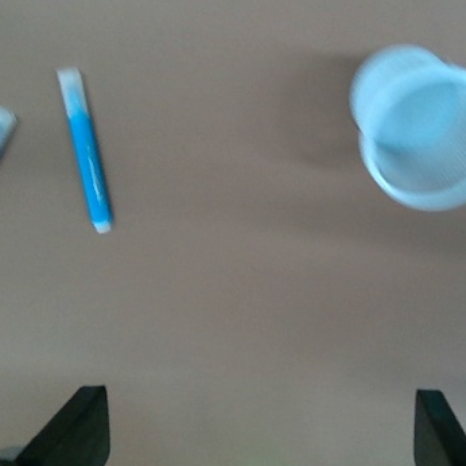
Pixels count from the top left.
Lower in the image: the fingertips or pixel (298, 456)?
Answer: Pixel (298, 456) is lower in the image.
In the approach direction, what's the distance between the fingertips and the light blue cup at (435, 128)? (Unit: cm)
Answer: Close to 25.9 centimetres.
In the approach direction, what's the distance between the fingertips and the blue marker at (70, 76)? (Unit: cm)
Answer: Close to 24.3 centimetres.
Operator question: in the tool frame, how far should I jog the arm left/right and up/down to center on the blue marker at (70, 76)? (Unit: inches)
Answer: Shift 6.3 inches to the left and 5.3 inches up.
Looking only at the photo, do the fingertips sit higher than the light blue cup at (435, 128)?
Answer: No.
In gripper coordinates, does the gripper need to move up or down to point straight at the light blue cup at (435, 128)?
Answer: The gripper should go up.
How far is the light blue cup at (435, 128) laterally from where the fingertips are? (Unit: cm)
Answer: Probably 11.8 centimetres to the right.
